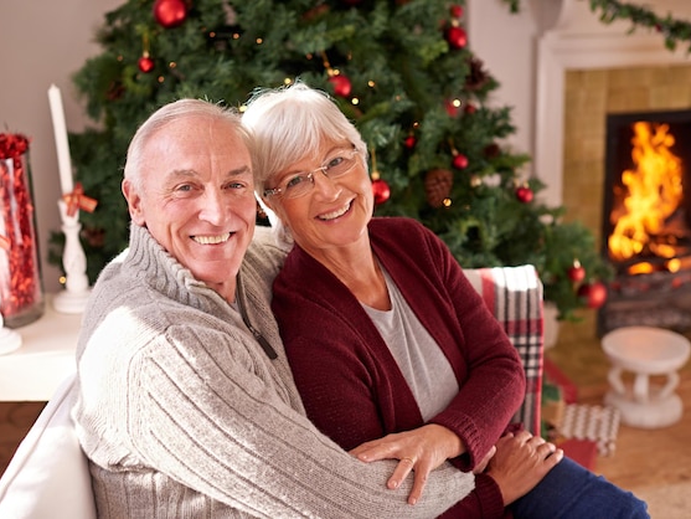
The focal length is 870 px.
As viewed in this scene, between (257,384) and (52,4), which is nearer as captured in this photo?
(257,384)

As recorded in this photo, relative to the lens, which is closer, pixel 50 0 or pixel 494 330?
pixel 494 330

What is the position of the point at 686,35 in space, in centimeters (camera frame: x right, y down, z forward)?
(111, -73, 285)

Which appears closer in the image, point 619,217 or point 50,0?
point 50,0

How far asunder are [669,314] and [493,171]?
160 cm

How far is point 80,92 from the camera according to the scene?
240 cm

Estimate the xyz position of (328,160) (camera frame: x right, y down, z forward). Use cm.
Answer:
(-3, -17, 154)

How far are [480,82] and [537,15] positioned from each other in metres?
0.76

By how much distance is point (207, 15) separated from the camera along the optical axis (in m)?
2.20

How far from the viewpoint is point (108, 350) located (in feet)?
3.92

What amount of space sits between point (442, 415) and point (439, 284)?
28 cm

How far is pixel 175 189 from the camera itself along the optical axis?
1321 mm

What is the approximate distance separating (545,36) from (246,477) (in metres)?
2.33

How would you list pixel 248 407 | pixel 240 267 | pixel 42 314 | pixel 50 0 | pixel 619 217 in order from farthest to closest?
pixel 619 217 → pixel 50 0 → pixel 42 314 → pixel 240 267 → pixel 248 407

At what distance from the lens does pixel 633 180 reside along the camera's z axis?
347cm

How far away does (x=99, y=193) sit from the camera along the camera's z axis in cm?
246

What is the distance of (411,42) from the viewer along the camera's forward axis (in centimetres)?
227

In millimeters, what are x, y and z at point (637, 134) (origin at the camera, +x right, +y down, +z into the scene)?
(1148, -491, 3433)

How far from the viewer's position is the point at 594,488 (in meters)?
1.62

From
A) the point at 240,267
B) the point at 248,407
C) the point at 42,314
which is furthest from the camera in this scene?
the point at 42,314

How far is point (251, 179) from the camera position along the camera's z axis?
140cm

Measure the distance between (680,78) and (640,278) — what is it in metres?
0.78

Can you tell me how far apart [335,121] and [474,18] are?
1625 millimetres
